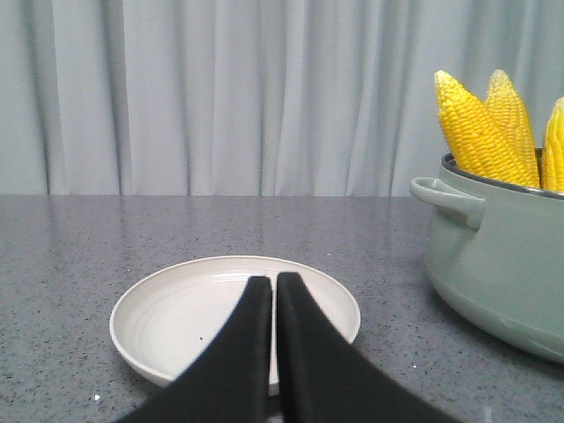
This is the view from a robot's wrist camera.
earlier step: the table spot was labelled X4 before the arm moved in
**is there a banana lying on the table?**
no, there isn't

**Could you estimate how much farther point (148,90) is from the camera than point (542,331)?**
approximately 42.5 cm

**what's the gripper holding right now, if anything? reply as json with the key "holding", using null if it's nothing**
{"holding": null}

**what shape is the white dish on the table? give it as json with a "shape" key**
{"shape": "round"}

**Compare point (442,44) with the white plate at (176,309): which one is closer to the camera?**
the white plate at (176,309)

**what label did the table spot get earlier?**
it was X4

